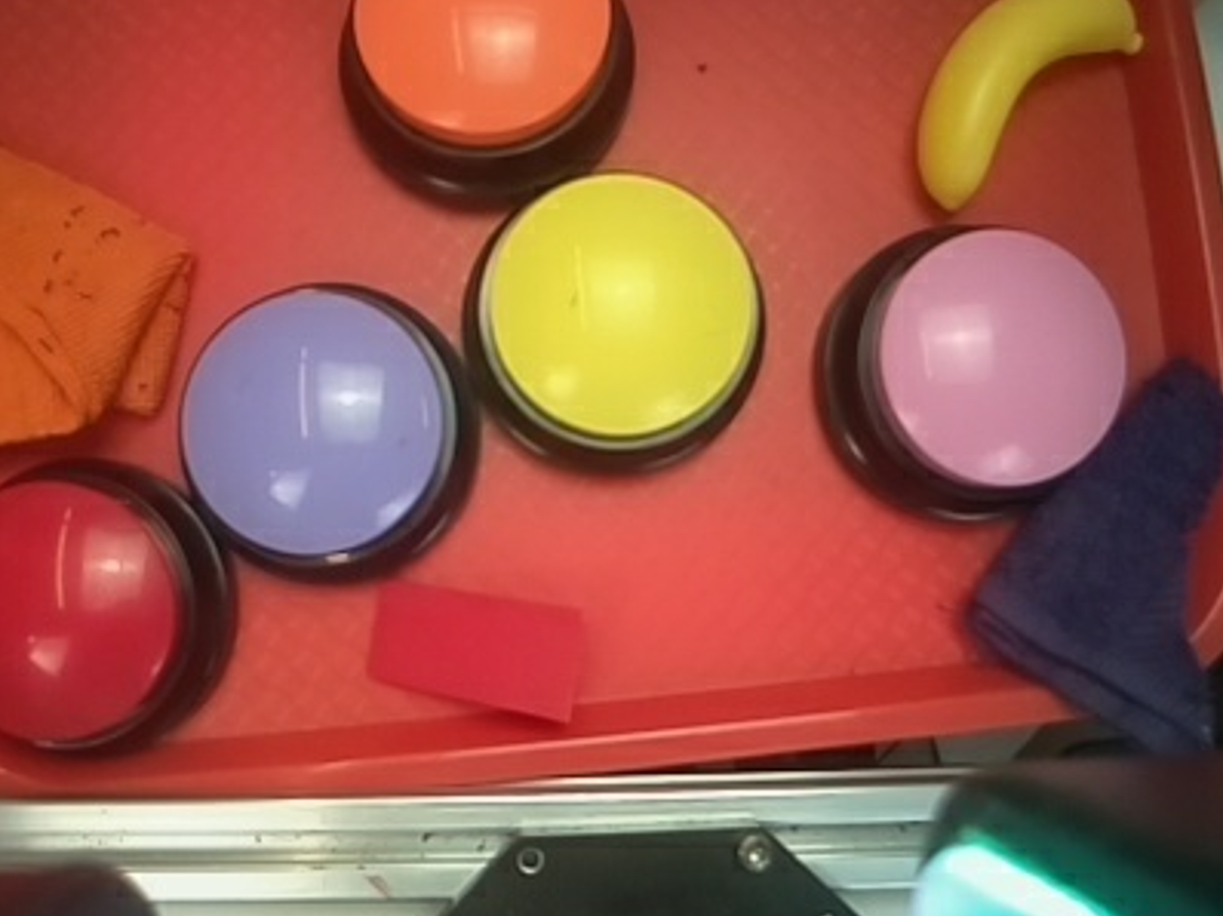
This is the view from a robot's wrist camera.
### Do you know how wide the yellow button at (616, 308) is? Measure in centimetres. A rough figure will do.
8 cm

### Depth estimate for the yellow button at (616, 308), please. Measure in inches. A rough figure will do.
11 in

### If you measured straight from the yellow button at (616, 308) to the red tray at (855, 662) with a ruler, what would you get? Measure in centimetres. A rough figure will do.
13 cm

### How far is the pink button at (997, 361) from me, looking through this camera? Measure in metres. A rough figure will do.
0.27 m

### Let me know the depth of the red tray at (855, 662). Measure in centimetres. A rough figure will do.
30 cm

